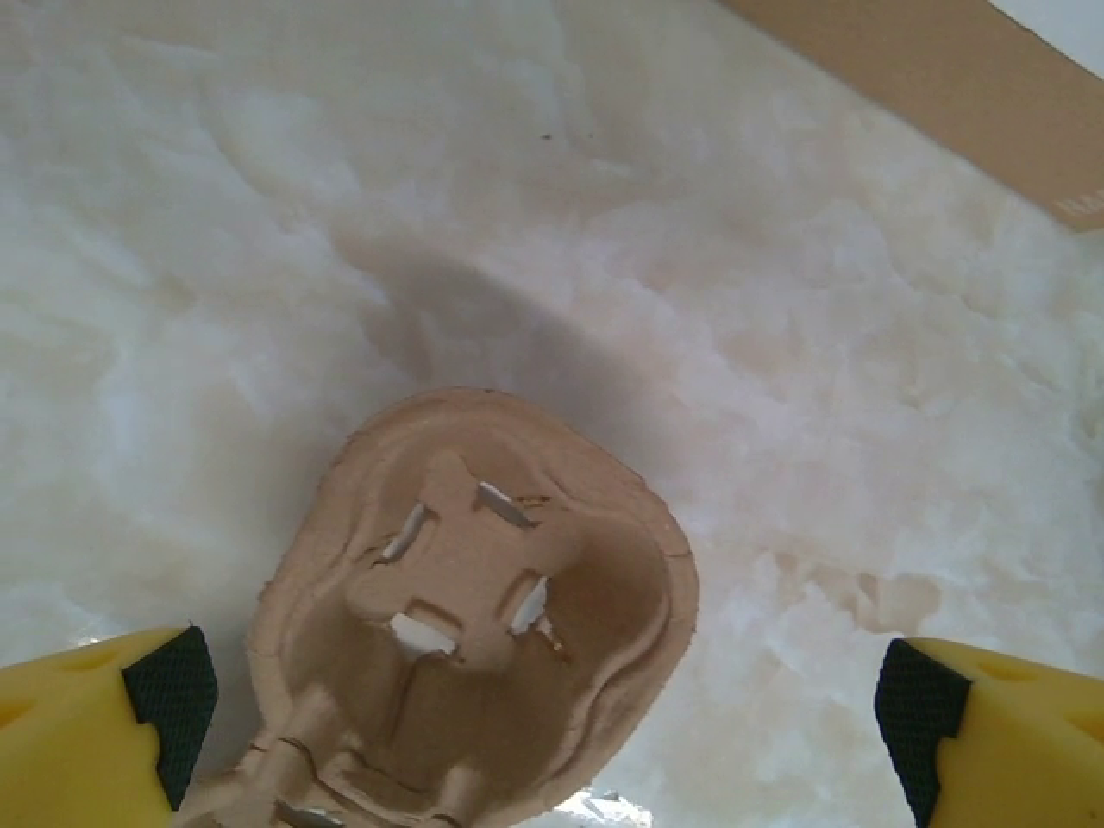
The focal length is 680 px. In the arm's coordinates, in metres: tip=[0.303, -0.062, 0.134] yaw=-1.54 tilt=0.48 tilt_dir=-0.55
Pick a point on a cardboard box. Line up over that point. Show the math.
Cardboard box: at (949, 64)
Going straight down, the gripper lands at: (438, 510)
Error right in the picture ≈ 0.150 m
Error up in the picture ≈ 0.135 m
Picture right, in the arm's axes = (cos(yaw), sin(yaw)) = (cos(-1.54), sin(-1.54)) = (0.031, -1.000)
Picture up, in the arm's axes = (-sin(yaw), cos(yaw)) = (1.000, 0.031)
Move = error right * picture right + error up * picture up = 0.150 * (0.031, -1.000) + 0.135 * (1.000, 0.031) = (0.140, -0.146) m
New position = tip + move = (0.303, -0.062) + (0.140, -0.146) = (0.443, -0.208) m
Length of the move = sqrt(0.140^2 + (-0.146)^2) = 0.202 m
Lined up before the move (within 0.02 m)? 0.202 >= 0.02, so no
